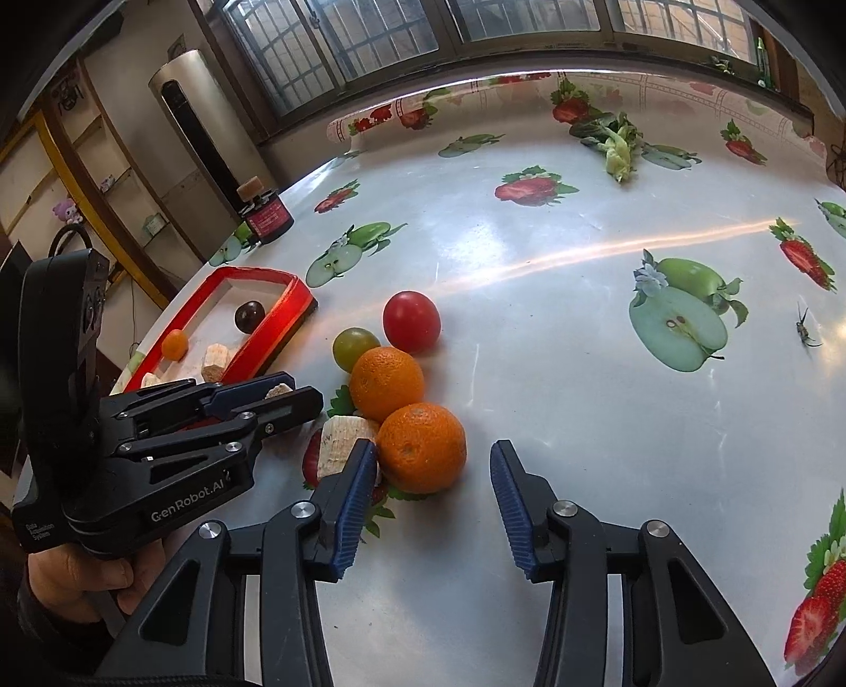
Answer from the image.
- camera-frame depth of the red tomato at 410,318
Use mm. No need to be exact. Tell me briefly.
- Depth: 159 mm.
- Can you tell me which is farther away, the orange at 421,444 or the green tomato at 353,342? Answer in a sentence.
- That's the green tomato.
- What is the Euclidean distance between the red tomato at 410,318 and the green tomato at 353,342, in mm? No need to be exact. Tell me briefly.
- Estimated: 34 mm.
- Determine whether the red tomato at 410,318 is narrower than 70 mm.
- Yep
